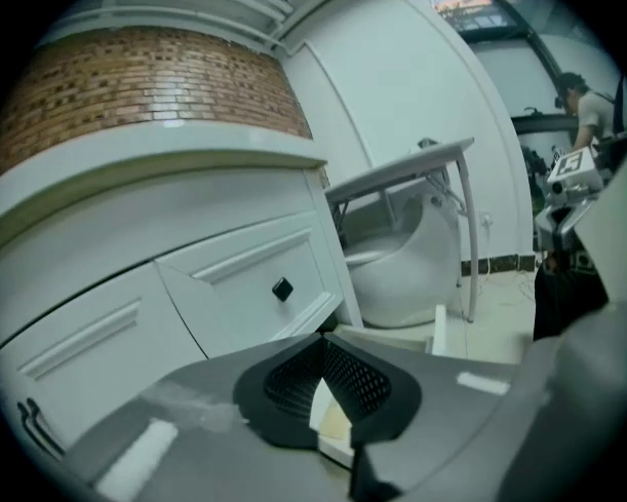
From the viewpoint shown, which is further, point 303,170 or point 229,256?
point 303,170

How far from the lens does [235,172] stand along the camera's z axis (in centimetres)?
18.9

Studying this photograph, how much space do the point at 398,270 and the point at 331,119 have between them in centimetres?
123.6

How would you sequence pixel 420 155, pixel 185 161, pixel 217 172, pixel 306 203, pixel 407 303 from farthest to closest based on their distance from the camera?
pixel 407 303
pixel 420 155
pixel 306 203
pixel 217 172
pixel 185 161

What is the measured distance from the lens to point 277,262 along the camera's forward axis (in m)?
0.231

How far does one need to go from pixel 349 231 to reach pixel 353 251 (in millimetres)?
598

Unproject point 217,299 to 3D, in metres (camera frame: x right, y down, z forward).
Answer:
(-0.114, 0.057, 0.161)

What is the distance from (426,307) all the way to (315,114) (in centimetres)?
156.1

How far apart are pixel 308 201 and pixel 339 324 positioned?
32.1 centimetres

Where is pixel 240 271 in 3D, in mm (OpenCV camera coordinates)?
(-93, 26, 187)

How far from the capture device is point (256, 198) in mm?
211

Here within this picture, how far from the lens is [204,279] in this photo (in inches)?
6.02

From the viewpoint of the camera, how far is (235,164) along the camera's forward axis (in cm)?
18.8

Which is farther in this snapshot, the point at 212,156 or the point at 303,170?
the point at 303,170

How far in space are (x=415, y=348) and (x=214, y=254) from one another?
1.294 feet

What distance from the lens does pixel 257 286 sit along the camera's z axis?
20.2 cm

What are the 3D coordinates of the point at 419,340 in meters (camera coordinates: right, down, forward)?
(0.216, 0.183, 0.254)

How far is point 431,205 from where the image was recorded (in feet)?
1.787

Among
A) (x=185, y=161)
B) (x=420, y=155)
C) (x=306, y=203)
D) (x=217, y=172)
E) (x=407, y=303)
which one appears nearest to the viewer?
(x=185, y=161)

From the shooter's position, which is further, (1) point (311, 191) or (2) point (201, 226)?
(1) point (311, 191)

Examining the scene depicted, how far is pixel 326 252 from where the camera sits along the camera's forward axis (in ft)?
1.065

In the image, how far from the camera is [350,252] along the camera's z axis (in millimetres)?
728

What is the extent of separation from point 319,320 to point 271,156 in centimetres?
30.1
